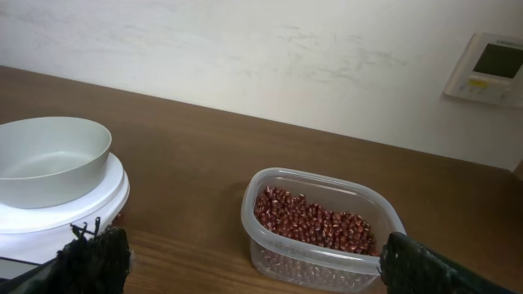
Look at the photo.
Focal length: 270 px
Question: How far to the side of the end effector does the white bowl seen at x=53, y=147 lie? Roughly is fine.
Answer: Left: 0.25 m.

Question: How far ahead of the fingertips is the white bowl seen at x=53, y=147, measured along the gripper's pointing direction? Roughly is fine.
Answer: About 0.21 m.

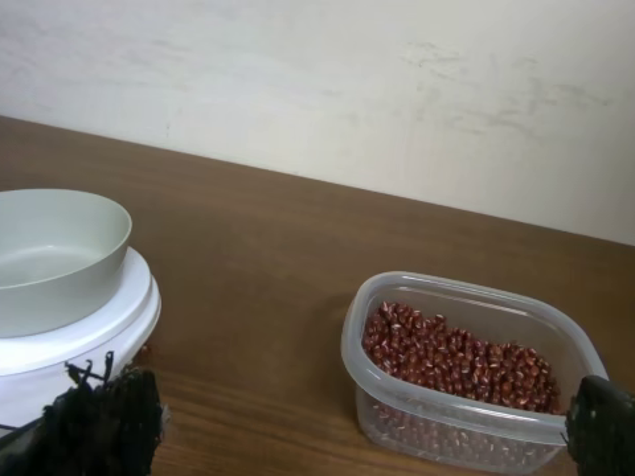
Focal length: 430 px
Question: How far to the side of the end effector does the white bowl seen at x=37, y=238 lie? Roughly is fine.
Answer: Left: 0.25 m.

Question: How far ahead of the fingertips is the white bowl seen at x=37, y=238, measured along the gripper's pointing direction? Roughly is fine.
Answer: About 0.21 m.

